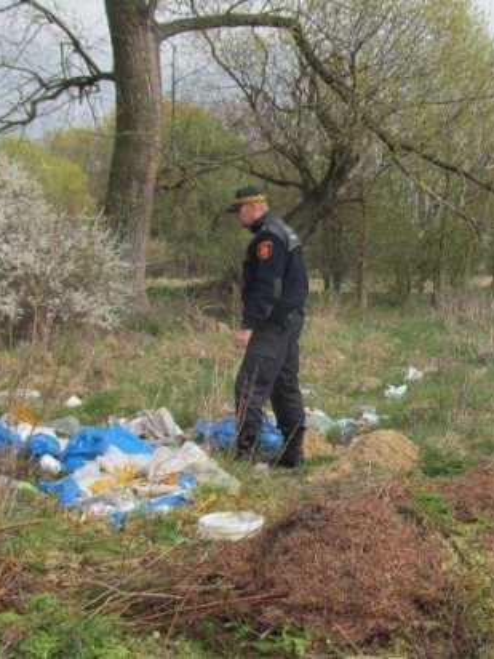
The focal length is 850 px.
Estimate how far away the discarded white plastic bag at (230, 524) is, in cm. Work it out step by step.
Edges: (196, 525), (264, 525)
True size ≈ 35.9 cm
Apparent size = 264 - 196 = 68 px
Distance from the camera = focal length × true size / apparent size = 850 × 35.9 / 68 = 448.8 cm
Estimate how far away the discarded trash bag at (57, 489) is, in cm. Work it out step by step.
Edges: (43, 481), (77, 506)
True size ≈ 26.1 cm
Apparent size = √((77 - 43)² + (506 - 481)²) = 42 px
Distance from the camera = focal length × true size / apparent size = 850 × 26.1 / 42 = 528.2 cm
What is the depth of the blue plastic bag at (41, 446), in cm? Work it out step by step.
Edges: (24, 445), (62, 445)
True size ≈ 25.9 cm
Apparent size = 62 - 24 = 38 px
Distance from the camera = focal length × true size / apparent size = 850 × 25.9 / 38 = 579.3 cm
